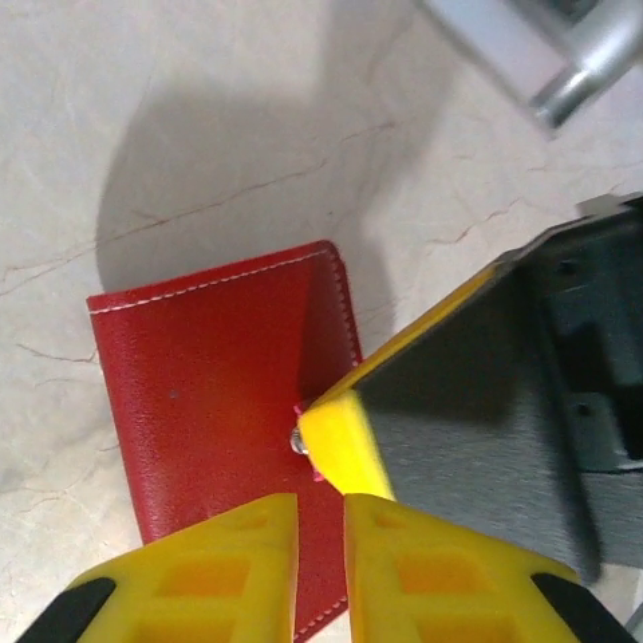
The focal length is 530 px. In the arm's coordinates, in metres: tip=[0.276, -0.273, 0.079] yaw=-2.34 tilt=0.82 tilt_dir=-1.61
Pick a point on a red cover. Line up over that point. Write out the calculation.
Red cover: pixel (204, 402)
Where the gripper would land: (200, 475)
Offset right in the picture ~ 0.001 m
Offset up in the picture ~ 0.018 m
Picture right, in the arm's axes = (cos(yaw), sin(yaw)) = (cos(-2.34), sin(-2.34)) = (-0.696, -0.718)
Picture up, in the arm's axes = (-sin(yaw), cos(yaw)) = (0.718, -0.696)
Move = offset right * picture right + offset up * picture up = 0.001 * (-0.696, -0.718) + 0.018 * (0.718, -0.696) = (0.012, -0.013) m
Target = tip + move = (0.276, -0.273) + (0.012, -0.013) = (0.288, -0.286) m
Length of the move = sqrt(0.012**2 + (-0.013)**2) = 0.018 m
Lined up already (within 0.02 m)? 0.018 < 0.02, so yes
